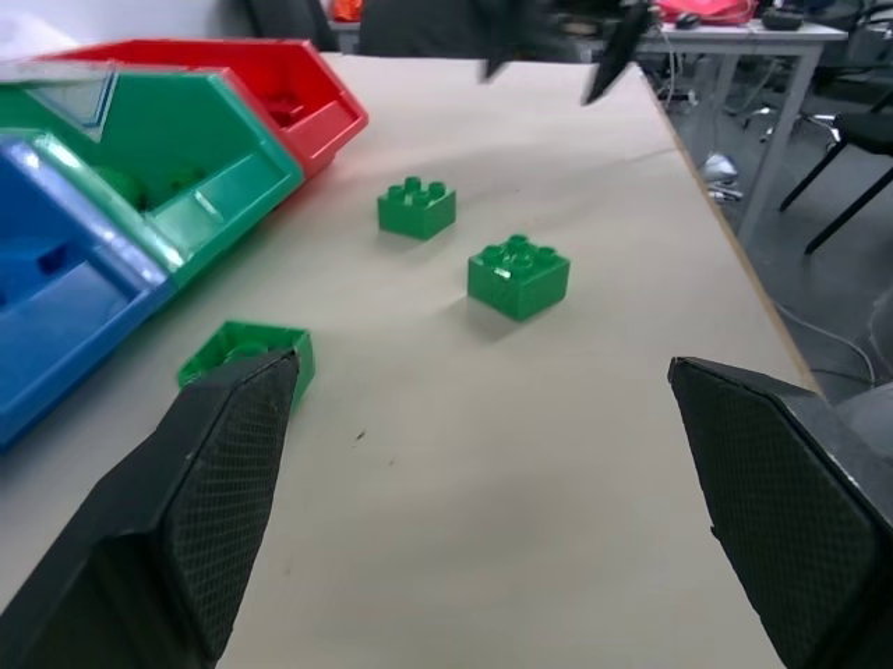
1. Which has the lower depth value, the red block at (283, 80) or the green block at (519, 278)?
green block
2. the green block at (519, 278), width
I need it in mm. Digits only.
41
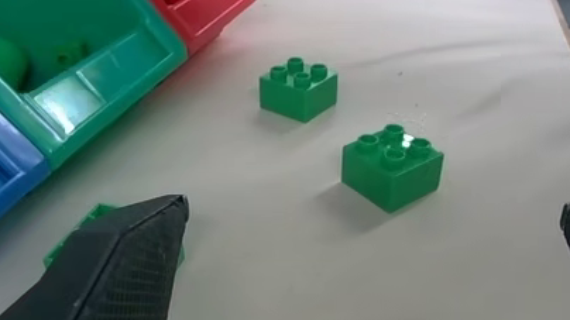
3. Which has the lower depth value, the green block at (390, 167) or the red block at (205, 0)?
green block
